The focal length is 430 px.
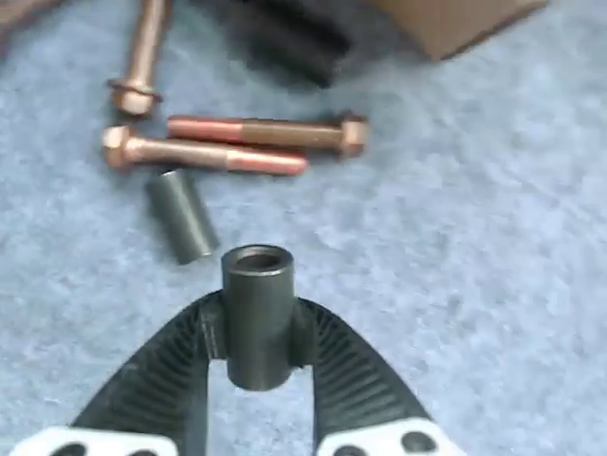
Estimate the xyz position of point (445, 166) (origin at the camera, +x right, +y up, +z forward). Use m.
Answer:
(0.063, 0.022, 0.188)

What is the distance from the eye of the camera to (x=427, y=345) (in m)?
0.196

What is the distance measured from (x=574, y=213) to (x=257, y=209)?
0.140 metres

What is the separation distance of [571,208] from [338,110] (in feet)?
0.370

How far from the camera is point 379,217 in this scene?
18.8cm

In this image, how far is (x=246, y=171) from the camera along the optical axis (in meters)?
0.183

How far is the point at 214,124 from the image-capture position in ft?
0.554

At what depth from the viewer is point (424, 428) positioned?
79 millimetres

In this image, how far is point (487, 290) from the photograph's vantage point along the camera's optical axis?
19.5 cm

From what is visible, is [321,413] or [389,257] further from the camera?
[389,257]

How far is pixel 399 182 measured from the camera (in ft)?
0.614

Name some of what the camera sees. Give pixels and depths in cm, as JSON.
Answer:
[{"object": "loose sleeve", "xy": [182, 215], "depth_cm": 16.8}]

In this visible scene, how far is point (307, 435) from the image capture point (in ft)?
0.640

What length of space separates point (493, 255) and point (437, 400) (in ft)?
0.233

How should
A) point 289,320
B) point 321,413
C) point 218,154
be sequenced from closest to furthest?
1. point 321,413
2. point 289,320
3. point 218,154

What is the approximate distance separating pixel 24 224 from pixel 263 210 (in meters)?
0.098

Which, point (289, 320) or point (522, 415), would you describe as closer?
point (289, 320)

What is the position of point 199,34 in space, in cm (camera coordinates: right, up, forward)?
(-4.0, 7.4, 17.5)
